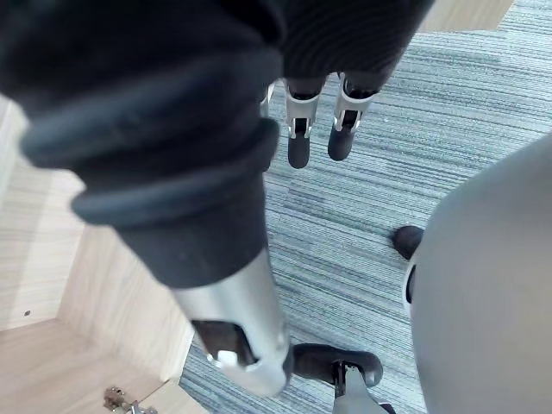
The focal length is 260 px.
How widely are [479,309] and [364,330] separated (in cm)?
46.0

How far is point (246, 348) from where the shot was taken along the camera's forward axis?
7.8 centimetres

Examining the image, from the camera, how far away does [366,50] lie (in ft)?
0.243

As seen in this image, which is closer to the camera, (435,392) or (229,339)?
(229,339)

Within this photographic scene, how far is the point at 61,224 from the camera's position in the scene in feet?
2.038

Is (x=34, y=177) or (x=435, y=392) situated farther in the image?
(x=34, y=177)

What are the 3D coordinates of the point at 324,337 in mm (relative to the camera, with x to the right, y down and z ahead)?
(123, 263, 568)

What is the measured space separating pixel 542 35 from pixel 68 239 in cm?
113.1

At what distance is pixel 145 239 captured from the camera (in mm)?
62

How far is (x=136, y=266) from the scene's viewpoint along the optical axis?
0.625 metres

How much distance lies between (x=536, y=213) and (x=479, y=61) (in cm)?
59.4

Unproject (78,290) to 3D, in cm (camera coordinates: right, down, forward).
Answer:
(-47.6, 18.6, 66.0)

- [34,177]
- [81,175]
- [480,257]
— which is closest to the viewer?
[81,175]

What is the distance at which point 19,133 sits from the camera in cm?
22.5

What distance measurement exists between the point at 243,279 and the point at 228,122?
0.042 m

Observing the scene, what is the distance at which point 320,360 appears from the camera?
546mm

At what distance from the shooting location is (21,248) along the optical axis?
556 mm

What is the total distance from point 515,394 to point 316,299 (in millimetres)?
471

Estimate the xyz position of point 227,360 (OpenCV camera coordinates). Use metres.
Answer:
(-0.013, 0.044, 0.081)

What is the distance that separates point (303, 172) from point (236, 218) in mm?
564

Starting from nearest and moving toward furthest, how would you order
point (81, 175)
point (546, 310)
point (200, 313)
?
point (81, 175) < point (200, 313) < point (546, 310)

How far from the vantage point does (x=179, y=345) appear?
1.998 feet

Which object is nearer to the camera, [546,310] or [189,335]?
[546,310]
